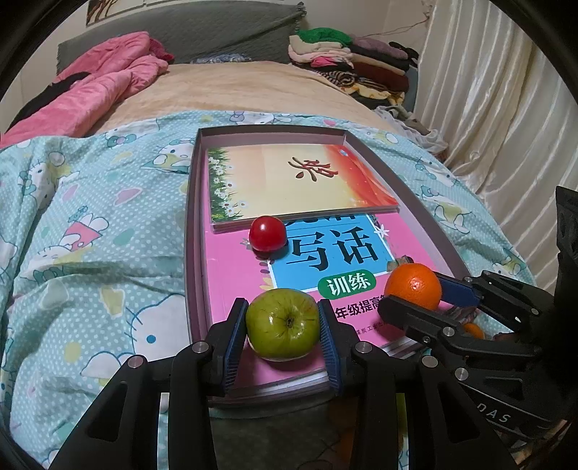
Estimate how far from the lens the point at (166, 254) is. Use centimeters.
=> Approximately 15.1 centimeters.
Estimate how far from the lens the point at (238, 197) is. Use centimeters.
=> Approximately 20.1 centimeters.
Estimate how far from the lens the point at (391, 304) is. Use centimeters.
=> Approximately 11.9 centimeters.
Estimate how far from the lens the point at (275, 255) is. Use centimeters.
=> Approximately 17.6 centimeters.
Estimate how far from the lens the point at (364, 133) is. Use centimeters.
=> Approximately 40.3 centimeters.
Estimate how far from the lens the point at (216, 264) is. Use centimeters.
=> Approximately 16.4 centimeters.
